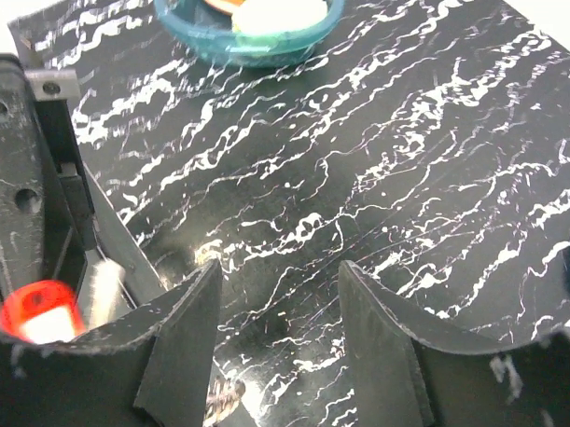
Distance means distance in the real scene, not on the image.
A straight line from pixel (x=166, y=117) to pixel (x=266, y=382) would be 366 mm long.
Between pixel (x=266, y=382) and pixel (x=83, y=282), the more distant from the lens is pixel (x=266, y=382).
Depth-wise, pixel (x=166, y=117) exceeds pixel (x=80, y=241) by 331 mm.
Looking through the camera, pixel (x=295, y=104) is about 521 mm away.
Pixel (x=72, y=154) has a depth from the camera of 161 mm.
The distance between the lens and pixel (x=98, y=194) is 463 mm.
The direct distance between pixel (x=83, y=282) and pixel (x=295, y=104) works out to 407 mm.
